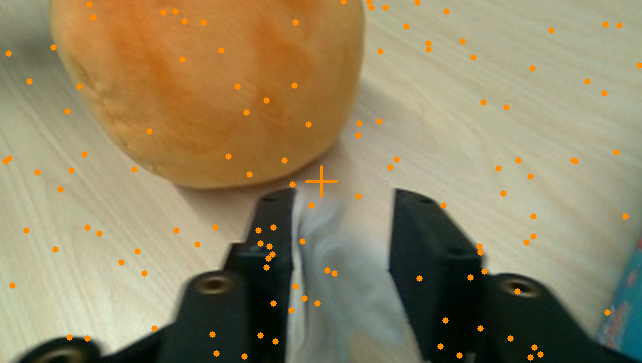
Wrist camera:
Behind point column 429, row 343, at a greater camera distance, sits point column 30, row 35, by 21 centimetres.
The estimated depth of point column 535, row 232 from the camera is 18 centimetres.
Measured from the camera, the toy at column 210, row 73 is 13 centimetres away.
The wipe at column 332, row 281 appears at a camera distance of 17 centimetres.
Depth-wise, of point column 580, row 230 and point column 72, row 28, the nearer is point column 72, row 28.
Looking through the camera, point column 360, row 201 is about 19 centimetres away.
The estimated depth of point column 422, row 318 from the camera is 8 centimetres.
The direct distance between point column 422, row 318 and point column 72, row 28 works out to 14 centimetres.
